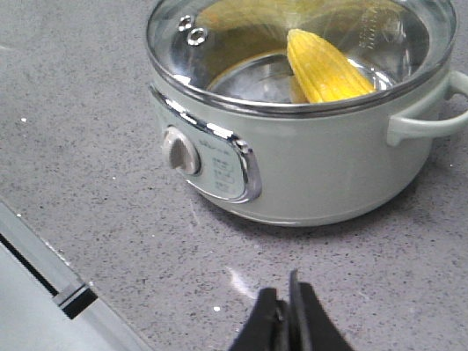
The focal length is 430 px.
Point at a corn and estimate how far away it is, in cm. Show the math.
Position in the image: (325, 75)
Opposite edges: (302, 89), (340, 52)
Apparent span = √((340 - 302)² + (89 - 52)²) = 53 px
Real span ≈ 4.8 cm
Depth = focal length · real span / apparent span = 430 · 4.8 / 53 = 38.9 cm
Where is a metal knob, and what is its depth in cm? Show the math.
Position in the image: (180, 154)
Opposite edges: (163, 136), (197, 171)
Apparent span = √((197 - 163)² + (171 - 136)²) = 49 px
Real span ≈ 3.6 cm
Depth = focal length · real span / apparent span = 430 · 3.6 / 49 = 31.6 cm
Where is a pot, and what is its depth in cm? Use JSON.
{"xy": [276, 160], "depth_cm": 29.3}
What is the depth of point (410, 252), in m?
0.36
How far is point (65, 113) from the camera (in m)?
0.50
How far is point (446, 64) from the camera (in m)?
0.30
